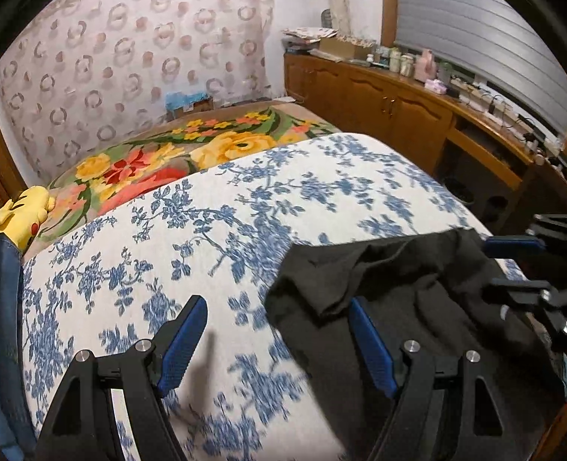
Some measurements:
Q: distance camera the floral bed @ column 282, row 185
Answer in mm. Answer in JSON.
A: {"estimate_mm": 229}
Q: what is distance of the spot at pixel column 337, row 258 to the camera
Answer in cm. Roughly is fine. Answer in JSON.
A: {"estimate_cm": 16}
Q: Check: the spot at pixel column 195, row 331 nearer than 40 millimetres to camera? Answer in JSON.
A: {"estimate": false}
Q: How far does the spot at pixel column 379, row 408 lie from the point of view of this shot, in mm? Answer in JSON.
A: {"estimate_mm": 89}
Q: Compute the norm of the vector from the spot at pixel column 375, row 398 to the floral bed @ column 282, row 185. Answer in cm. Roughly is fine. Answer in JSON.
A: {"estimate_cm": 20}
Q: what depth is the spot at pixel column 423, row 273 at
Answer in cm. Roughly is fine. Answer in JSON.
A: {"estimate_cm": 15}
